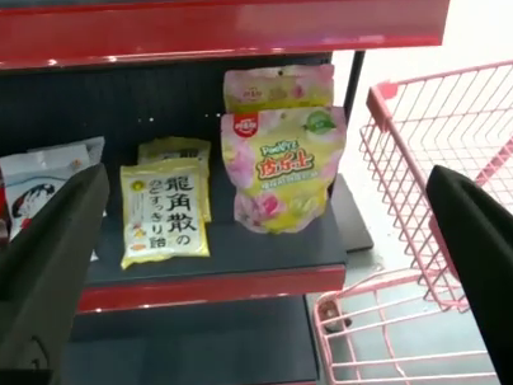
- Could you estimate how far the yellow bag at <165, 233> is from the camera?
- 639 mm
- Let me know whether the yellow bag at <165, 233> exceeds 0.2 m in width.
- no
